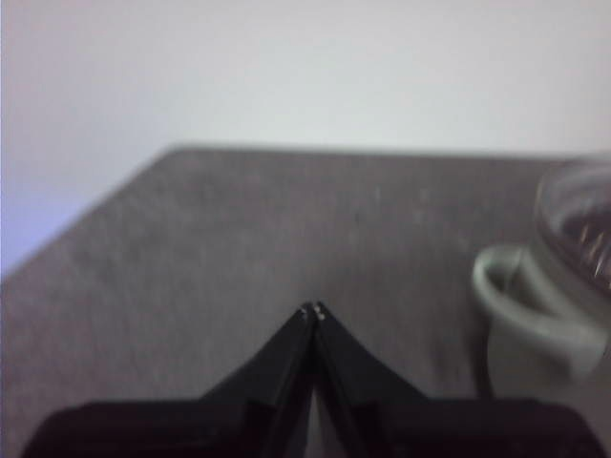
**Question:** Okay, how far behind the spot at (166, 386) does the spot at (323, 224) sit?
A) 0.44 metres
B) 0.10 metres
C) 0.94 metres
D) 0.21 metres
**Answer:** D

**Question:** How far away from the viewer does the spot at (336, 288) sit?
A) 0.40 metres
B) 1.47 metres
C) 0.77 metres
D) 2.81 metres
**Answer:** A

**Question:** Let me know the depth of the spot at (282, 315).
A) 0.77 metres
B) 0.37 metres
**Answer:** B

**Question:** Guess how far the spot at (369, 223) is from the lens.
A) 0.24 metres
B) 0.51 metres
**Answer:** B

